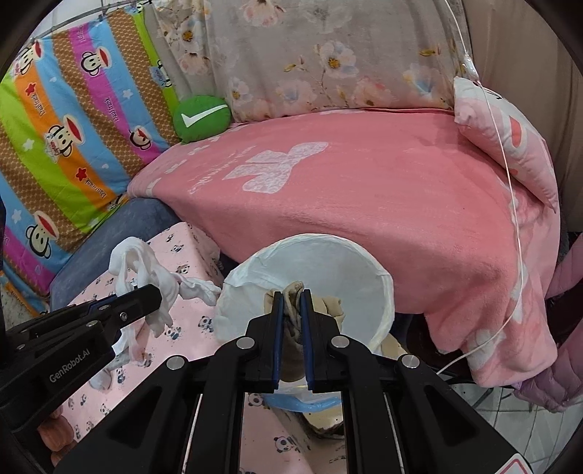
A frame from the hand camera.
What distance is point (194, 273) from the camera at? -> about 15.6 inches
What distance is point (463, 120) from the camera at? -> about 12.8 inches
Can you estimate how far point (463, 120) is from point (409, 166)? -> about 7.1 inches
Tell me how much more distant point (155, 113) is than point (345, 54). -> about 12.6 inches
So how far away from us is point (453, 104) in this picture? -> about 21.5 inches
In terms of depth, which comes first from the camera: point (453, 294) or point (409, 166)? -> point (453, 294)
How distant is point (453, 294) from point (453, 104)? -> about 28.5 inches
